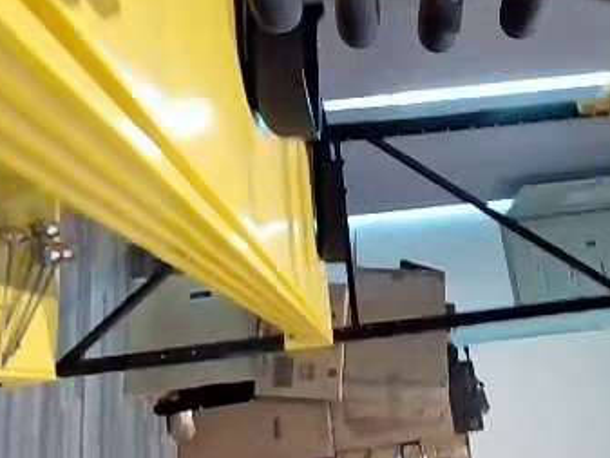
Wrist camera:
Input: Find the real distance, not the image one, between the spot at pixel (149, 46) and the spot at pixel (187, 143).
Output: That's roughly 43 mm.
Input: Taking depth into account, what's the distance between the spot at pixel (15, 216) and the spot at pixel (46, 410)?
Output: They're about 657 mm apart.
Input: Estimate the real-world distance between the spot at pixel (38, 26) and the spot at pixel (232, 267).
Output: It's about 243 mm.
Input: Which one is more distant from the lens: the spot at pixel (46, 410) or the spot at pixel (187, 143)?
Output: The spot at pixel (46, 410) is further away.
